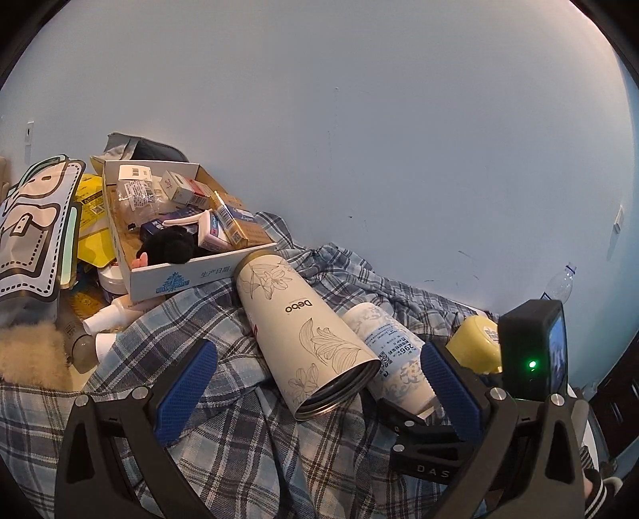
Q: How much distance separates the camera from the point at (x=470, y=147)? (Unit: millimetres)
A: 346 millimetres
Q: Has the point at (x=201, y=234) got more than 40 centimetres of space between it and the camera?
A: no
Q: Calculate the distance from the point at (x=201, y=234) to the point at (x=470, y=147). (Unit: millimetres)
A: 458 millimetres
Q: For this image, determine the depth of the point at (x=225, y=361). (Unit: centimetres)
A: 17.8 centimetres
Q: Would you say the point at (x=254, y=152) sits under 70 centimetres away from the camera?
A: yes
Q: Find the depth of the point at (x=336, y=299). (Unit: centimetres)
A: 36.0 centimetres
